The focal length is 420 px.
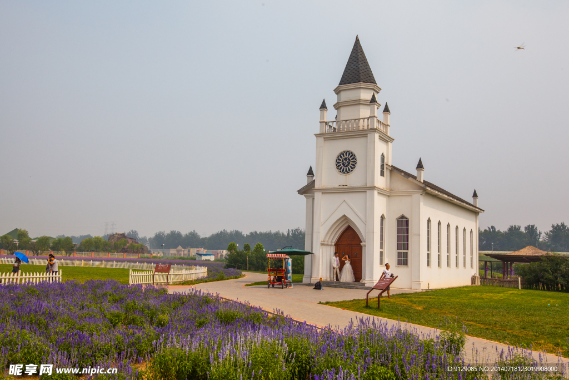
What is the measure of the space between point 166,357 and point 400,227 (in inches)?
847

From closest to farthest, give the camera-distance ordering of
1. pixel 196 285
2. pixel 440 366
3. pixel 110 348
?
pixel 440 366 < pixel 110 348 < pixel 196 285

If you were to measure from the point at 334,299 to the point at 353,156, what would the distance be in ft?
35.2

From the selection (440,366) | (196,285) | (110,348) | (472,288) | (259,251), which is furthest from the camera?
(259,251)

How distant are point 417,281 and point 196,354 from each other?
2061 cm

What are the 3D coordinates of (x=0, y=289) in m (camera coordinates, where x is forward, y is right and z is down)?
(13.38, -9.02, 3.14)

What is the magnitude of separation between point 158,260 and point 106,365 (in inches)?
2089

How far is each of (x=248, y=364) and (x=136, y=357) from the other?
115 inches

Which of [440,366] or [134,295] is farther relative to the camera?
[134,295]

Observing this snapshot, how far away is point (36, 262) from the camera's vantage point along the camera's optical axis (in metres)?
45.3

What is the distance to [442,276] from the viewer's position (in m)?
28.9

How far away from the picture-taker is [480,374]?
6344 mm

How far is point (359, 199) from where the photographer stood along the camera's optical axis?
25.4 metres

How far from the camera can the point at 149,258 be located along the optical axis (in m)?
68.4

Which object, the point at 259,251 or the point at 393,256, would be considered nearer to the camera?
the point at 393,256

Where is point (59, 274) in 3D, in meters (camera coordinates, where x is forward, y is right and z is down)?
(18.75, -9.99, 3.73)

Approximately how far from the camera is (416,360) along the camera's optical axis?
6.57 metres

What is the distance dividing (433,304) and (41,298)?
14097 millimetres

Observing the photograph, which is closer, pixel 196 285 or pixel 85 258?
pixel 196 285

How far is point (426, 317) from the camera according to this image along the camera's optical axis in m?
13.9

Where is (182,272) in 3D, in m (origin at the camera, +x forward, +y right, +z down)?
(25.14, -6.08, 4.90)

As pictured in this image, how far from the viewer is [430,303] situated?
17.5m

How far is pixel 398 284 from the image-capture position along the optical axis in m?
25.7
